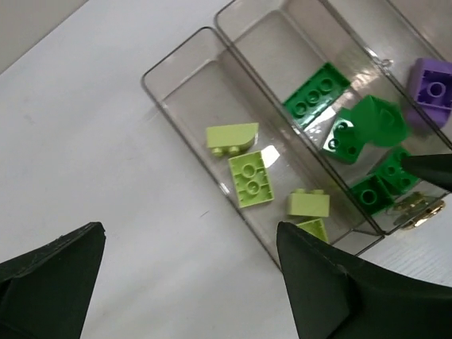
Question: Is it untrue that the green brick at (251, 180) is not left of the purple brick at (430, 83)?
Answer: yes

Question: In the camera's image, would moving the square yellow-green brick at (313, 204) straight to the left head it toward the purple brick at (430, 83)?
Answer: no

